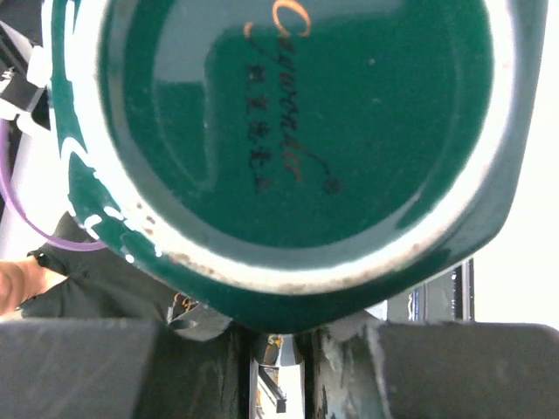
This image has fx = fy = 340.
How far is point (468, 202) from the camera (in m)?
0.070
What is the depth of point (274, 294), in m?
0.070
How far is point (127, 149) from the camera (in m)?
0.067
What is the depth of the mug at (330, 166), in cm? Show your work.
Real size ~ 9.1 cm
Edges: (65, 166), (519, 166)
Apparent size = 519 - 65 = 454 px
Distance = focal length * real size / apparent size = 340 * 9.1 / 454 = 6.8 cm
